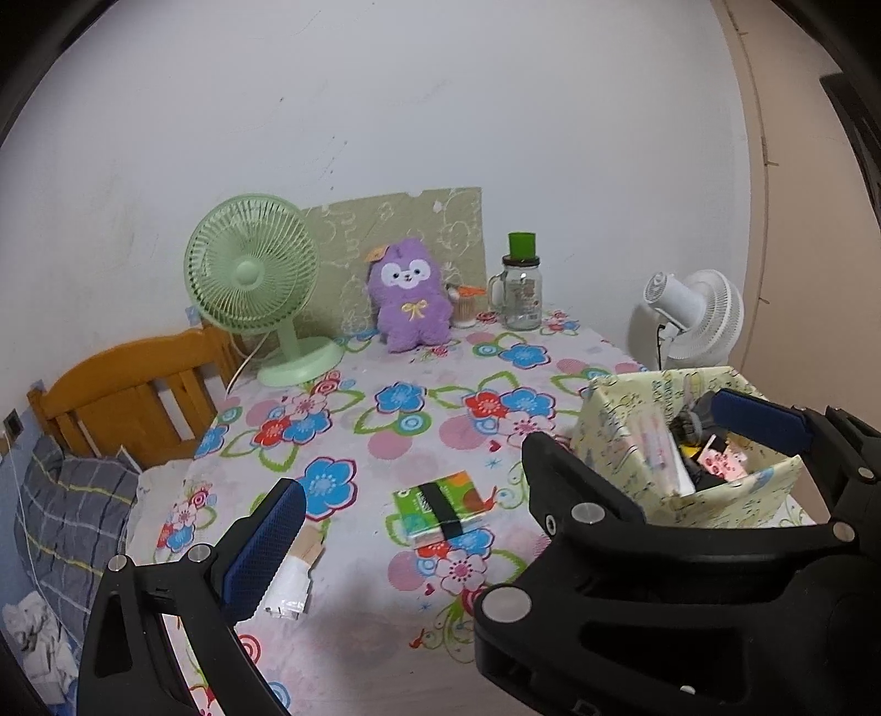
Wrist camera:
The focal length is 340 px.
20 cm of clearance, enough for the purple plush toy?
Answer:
Yes
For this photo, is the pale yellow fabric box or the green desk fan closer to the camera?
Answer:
The pale yellow fabric box
